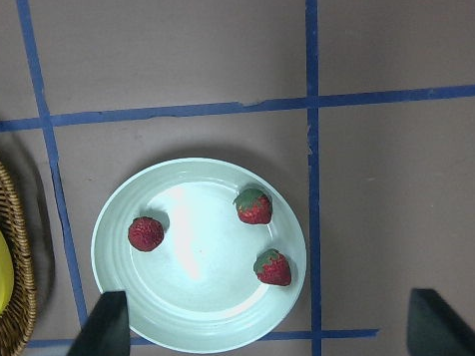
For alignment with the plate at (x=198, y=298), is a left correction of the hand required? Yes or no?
Yes.
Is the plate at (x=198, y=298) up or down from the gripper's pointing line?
Down.
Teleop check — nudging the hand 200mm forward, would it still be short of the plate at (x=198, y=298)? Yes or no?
Yes.
